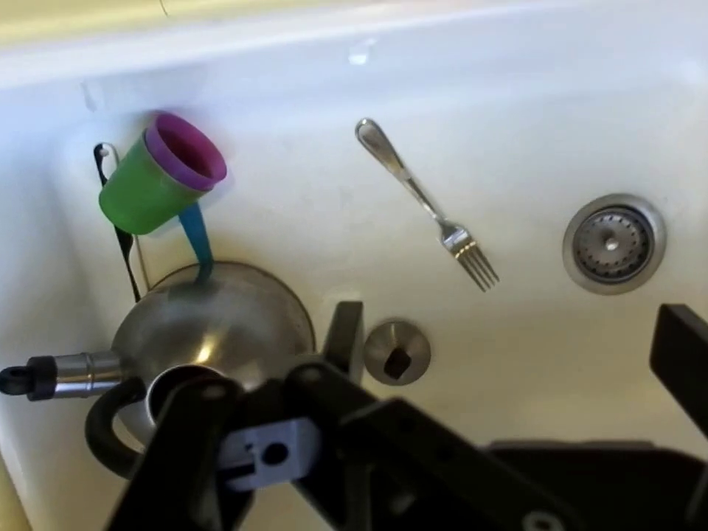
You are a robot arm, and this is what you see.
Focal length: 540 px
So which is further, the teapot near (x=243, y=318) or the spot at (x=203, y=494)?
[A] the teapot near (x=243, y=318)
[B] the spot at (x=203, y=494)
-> A
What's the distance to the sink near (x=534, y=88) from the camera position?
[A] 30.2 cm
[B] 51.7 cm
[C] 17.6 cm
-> B
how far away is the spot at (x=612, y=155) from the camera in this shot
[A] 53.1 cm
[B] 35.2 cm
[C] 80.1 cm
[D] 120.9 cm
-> A
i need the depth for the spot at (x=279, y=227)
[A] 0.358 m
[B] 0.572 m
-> B
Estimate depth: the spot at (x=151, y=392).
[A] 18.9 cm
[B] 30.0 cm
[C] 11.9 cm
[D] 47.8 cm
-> D
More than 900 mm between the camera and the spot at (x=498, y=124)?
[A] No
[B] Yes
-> A
